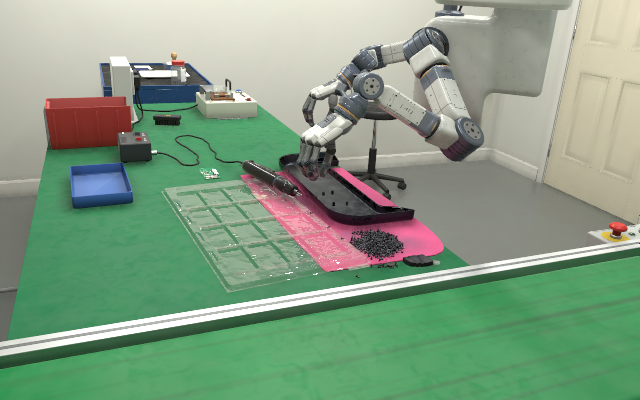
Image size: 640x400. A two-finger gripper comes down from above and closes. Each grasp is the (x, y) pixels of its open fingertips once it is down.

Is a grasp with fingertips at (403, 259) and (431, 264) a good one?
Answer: No

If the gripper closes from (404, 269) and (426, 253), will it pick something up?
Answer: Yes

